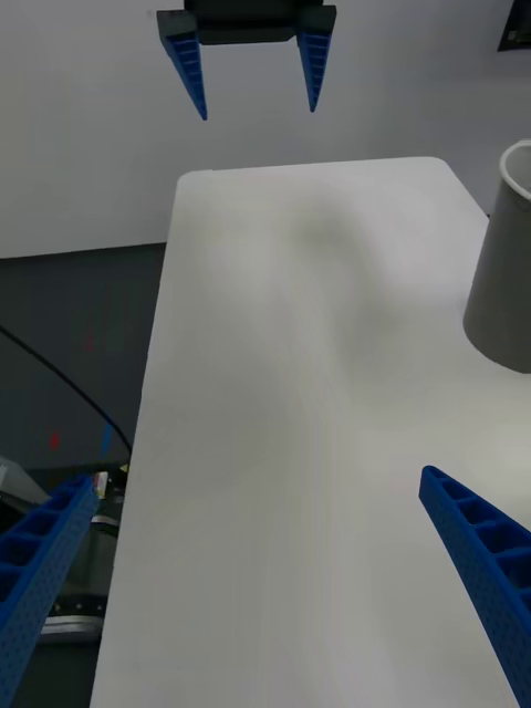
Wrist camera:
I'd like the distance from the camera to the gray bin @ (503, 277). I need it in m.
~0.496 m.
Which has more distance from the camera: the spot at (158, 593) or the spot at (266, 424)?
The spot at (266, 424).
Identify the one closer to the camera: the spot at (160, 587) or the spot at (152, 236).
The spot at (160, 587).
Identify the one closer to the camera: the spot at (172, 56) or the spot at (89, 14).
The spot at (172, 56).
